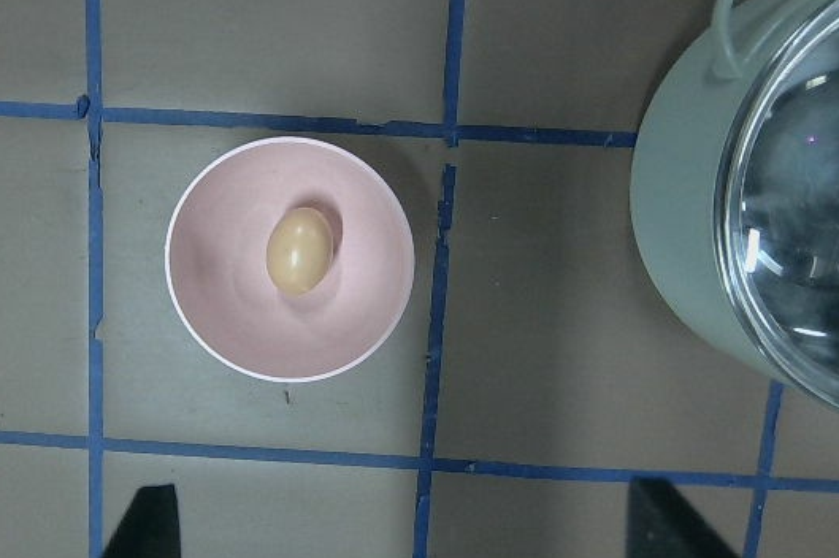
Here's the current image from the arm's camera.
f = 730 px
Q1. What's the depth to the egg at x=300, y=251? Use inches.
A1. 18.4 inches

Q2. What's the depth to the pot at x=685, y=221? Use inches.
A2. 15.6 inches

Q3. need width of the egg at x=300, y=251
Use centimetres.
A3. 4.2 centimetres

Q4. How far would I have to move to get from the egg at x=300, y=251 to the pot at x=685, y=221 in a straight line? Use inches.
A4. 8.9 inches

